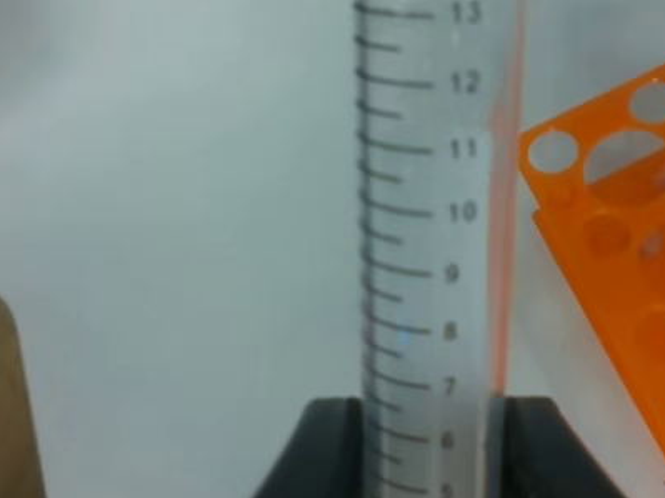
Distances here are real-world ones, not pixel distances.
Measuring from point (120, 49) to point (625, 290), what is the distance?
11.13 inches

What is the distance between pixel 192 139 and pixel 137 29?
0.08 m

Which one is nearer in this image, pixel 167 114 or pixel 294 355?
pixel 294 355

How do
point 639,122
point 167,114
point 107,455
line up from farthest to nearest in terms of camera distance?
point 167,114, point 107,455, point 639,122

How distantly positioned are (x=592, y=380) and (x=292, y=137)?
16.6 cm

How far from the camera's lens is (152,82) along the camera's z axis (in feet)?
1.56

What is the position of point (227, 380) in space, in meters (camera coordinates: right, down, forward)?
(-0.040, 0.050, 0.395)

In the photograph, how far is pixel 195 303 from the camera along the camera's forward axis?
415mm

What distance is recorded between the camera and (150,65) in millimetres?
481

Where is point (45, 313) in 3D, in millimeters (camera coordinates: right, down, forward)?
(-119, 27, 438)

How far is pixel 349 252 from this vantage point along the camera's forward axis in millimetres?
401

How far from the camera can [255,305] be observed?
15.93 inches

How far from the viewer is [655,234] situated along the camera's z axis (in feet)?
1.07

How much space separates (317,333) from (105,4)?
0.22 meters

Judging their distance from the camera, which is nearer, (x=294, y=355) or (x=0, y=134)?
(x=294, y=355)

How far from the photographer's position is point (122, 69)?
1.594 ft

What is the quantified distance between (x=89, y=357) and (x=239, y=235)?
3.03 inches

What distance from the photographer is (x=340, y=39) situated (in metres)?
0.45

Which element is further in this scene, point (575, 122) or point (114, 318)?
point (114, 318)

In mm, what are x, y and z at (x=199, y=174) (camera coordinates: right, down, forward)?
(-58, -33, 443)

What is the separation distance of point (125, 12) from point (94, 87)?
0.144ft

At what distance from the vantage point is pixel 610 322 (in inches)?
12.46

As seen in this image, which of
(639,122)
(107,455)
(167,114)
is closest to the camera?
(639,122)
